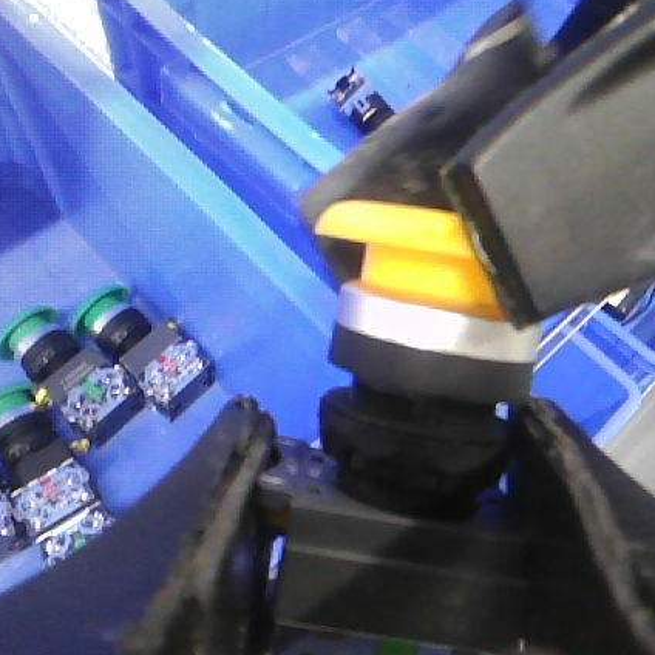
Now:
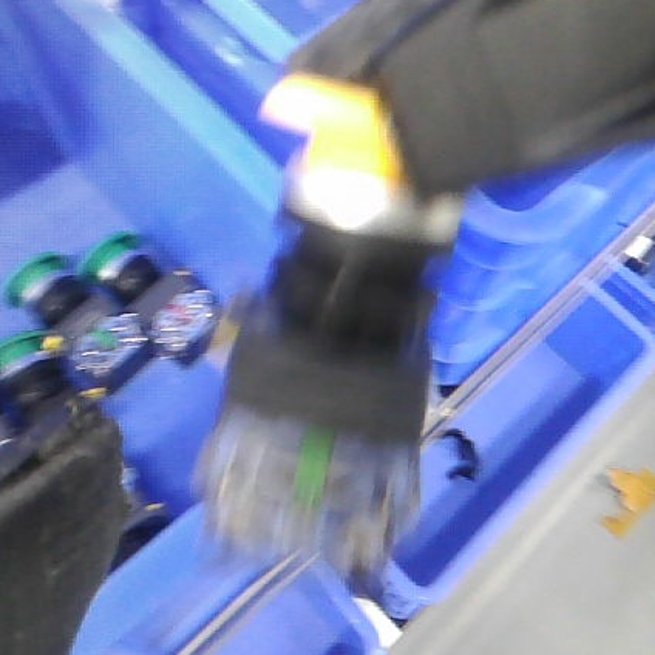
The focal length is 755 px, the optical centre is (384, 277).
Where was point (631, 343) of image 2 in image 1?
[615, 391]
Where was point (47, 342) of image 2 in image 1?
[39, 395]
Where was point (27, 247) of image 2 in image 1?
[20, 302]
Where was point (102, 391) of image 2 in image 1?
[91, 443]
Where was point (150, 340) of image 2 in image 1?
[141, 392]
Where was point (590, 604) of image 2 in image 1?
out of view
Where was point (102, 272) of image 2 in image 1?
[95, 326]
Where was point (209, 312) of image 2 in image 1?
[198, 364]
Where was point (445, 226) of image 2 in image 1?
moved
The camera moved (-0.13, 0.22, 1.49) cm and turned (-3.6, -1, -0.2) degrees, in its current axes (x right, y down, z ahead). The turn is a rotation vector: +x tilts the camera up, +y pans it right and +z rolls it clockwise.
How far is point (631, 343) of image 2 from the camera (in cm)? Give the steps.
Match in image 1: (615, 391)
Lens distortion: small
Corrected for the turn = (615, 391) rotated by (3.6, 1, 0.2) degrees = (627, 344)
Shift in x = 627 − 631 = -4 px, too small to triangulate
Depth by eye ≈ 93.4 cm
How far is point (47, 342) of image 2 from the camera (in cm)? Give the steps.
Match in image 1: (39, 395)
Lens distortion: small
Corrected for the turn = (39, 395) rotated by (3.6, 1, 0.2) degrees = (57, 345)
Shift in x = 57 − 47 = 10 px
Pixels from centre = 57 − 384 = -327 px
Depth = (focal length × move right − pixels from centre × move ahead) ÷ shift = (755 × (-0.13) − (-327) × 1.49) ÷ 10 = (-98.15 − (-487.23)) ÷ 10 = 389.08 ÷ 10 = 38.9 cm
